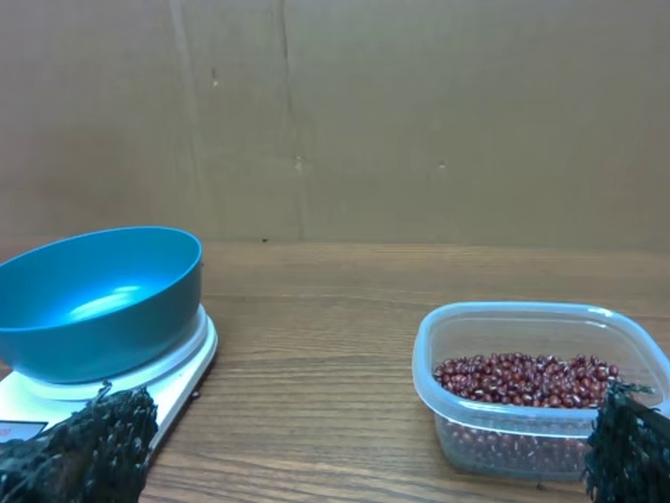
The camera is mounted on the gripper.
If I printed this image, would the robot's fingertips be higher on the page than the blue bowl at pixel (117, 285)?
no
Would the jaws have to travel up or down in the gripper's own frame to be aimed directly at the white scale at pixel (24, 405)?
down
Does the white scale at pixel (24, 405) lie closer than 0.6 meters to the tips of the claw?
yes
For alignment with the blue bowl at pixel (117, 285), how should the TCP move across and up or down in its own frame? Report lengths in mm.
250 millimeters left / 138 millimeters down
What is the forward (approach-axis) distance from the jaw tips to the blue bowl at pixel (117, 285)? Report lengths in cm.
30.2 centimeters
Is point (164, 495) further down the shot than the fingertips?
yes
